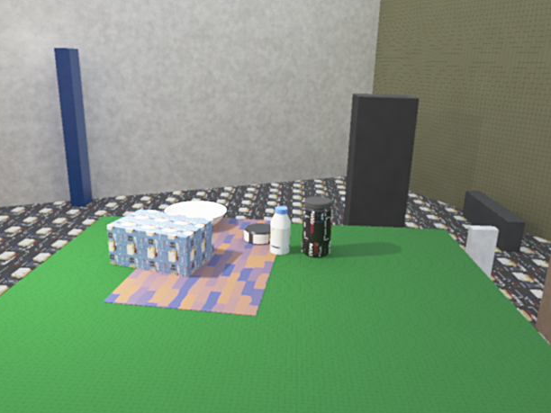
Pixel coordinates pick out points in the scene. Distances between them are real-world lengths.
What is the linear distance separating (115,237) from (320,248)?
488 mm

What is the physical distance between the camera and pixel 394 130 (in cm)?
279.6

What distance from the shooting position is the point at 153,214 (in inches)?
45.38

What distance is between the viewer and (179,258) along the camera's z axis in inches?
40.60

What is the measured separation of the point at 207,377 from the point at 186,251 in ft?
1.186

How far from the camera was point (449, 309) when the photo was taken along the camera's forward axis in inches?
36.77

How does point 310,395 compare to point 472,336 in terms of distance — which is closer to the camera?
point 310,395

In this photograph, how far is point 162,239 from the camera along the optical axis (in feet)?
3.385

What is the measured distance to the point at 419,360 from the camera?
76.6 centimetres

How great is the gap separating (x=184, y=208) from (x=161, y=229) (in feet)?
1.228

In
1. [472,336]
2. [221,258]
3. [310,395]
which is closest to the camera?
[310,395]

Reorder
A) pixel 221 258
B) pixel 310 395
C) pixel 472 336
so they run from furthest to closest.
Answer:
pixel 221 258 > pixel 472 336 > pixel 310 395

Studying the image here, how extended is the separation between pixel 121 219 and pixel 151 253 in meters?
0.126

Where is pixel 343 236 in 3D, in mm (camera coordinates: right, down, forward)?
(194, 85, 1322)

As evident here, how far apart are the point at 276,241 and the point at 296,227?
22.5cm

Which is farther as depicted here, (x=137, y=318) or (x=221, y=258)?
(x=221, y=258)

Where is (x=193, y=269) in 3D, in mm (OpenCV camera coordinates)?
(-188, 144, 1060)

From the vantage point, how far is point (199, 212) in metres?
1.428

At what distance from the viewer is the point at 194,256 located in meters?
1.061

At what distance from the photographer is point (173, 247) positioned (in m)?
1.029

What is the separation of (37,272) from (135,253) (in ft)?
0.721

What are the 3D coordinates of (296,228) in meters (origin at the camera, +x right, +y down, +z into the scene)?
(0.062, 0.067, 1.370)
